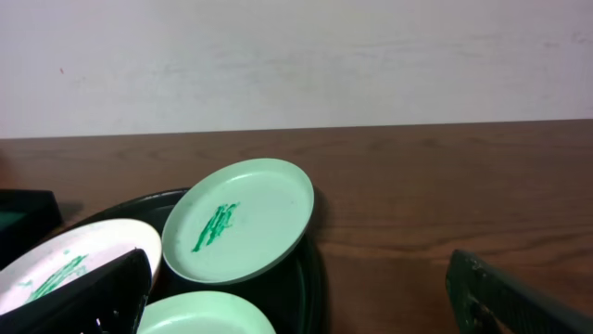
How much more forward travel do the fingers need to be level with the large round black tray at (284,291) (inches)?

~5.6in.

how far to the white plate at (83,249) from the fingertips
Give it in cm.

~38.1cm.

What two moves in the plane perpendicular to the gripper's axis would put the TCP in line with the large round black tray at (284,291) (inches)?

0.4in to the left / 6.3in down.

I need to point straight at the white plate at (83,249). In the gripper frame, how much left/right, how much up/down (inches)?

10.2in to the left / 6.9in down.

